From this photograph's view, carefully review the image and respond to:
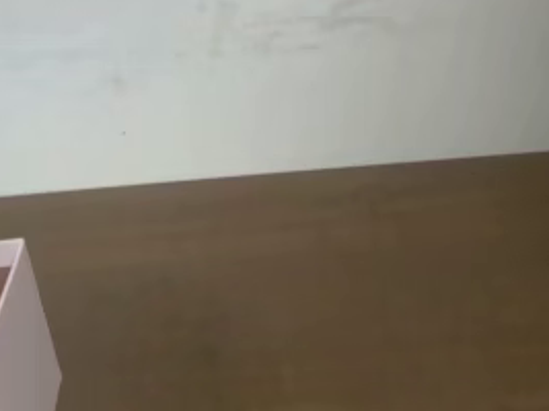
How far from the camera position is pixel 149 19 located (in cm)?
57.2

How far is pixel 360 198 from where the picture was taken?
1.883 feet

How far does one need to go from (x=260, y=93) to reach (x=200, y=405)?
1.090ft

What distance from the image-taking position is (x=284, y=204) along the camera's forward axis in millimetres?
573

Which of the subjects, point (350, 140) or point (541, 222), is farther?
point (350, 140)

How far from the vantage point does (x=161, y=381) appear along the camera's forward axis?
37.1cm

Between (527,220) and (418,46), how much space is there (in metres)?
0.185

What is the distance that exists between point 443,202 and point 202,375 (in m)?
0.278

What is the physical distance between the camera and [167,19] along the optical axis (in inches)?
22.58

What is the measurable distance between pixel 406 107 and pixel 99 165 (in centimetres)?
28.9

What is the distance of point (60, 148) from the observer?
2.002 ft

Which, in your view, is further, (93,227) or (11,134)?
(11,134)

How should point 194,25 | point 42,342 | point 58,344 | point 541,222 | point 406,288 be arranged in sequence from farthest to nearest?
1. point 194,25
2. point 541,222
3. point 406,288
4. point 58,344
5. point 42,342

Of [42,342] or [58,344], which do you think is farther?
[58,344]

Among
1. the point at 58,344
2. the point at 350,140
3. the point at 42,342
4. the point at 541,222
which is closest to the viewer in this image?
the point at 42,342

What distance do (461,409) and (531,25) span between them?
395 millimetres

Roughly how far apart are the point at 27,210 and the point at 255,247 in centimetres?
22.3

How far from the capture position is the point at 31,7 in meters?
0.558

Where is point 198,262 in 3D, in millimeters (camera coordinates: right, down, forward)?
(-57, 42, 491)

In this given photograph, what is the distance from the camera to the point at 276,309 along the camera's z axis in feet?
1.414

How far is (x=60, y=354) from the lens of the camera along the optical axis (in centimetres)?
39.7

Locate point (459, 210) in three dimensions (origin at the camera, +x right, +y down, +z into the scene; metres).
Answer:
(0.147, 0.005, 0.545)

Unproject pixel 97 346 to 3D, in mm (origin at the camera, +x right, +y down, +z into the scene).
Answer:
(-109, 87, 402)
